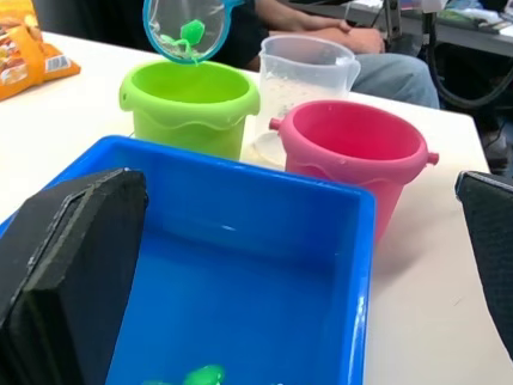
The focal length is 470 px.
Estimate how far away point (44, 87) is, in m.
0.571
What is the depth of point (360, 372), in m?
0.194
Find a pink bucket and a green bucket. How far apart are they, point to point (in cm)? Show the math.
Pink bucket: pixel (342, 141), depth ≈ 40.8 cm
Green bucket: pixel (190, 108), depth ≈ 34.9 cm
Gap across the image ≈ 12.3 cm
Depth gap = 40.8 - 34.9 = 5.9 cm
Distance = √(gap across the image² + depth gap²) = √(12.3² + 5.9²) = 13.6 cm
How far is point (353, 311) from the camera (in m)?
0.217
